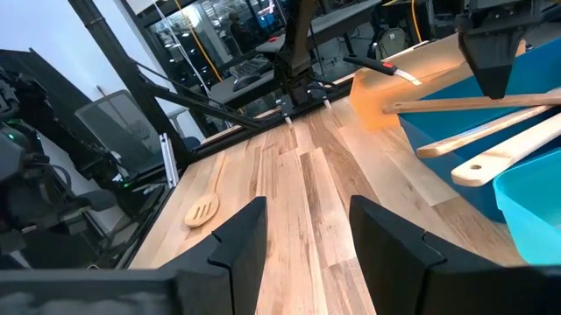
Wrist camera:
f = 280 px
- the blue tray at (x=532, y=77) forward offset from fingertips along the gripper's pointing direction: 11.5 in
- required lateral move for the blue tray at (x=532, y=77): Right
